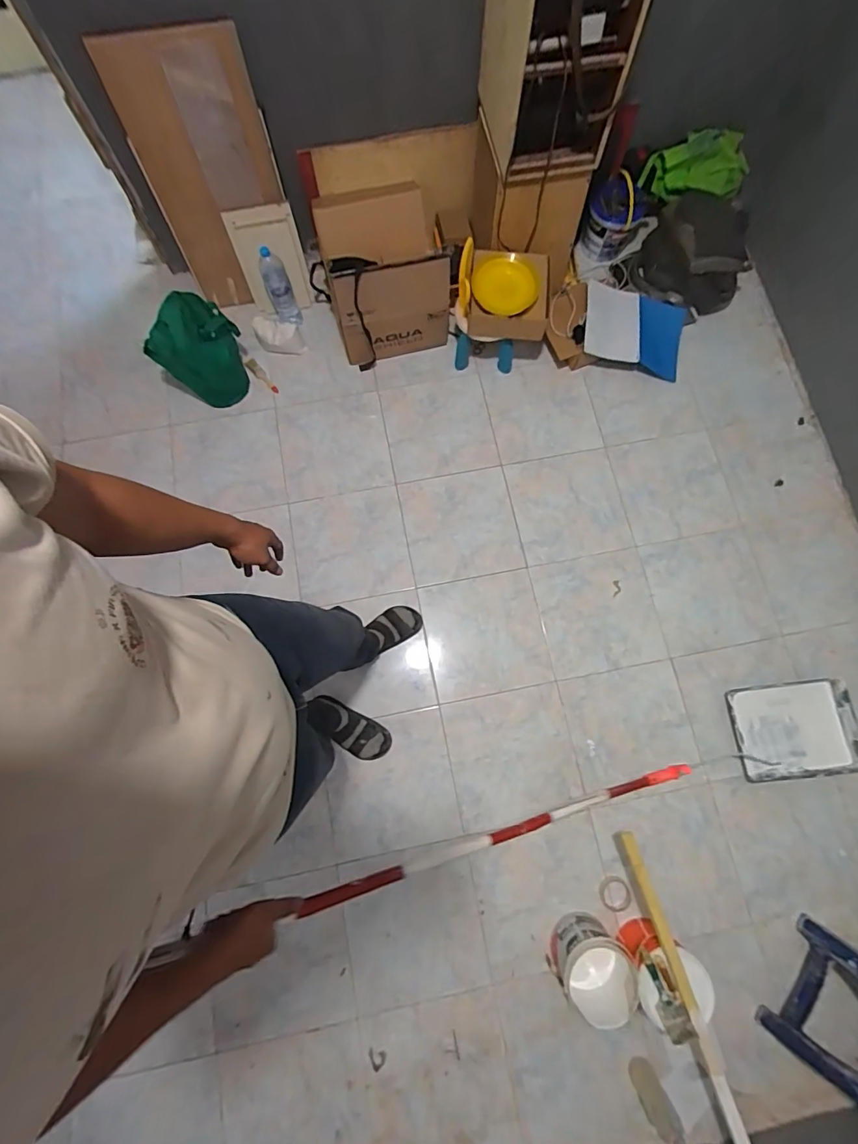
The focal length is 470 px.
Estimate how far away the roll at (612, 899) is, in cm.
138.8
